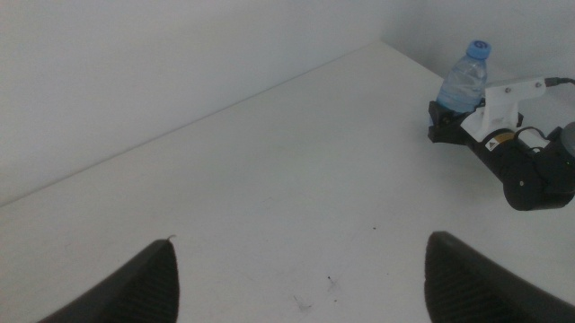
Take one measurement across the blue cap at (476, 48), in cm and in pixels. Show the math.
True span ≈ 3.2 cm
Edges: (468, 46), (489, 53)
Span in the image = √((489 − 468)² + (53 − 46)²) = 22 px
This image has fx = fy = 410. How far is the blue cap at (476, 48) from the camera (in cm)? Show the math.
Distance = focal length × true span / span in the image = 410 × 3.2 / 22 = 59.6 cm
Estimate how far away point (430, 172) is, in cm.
65.1
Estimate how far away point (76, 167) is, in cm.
63.2
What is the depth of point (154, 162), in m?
0.66
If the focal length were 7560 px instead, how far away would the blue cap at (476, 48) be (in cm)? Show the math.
Distance = focal length × true span / span in the image = 7560 × 3.2 / 22 = 1099.6 cm
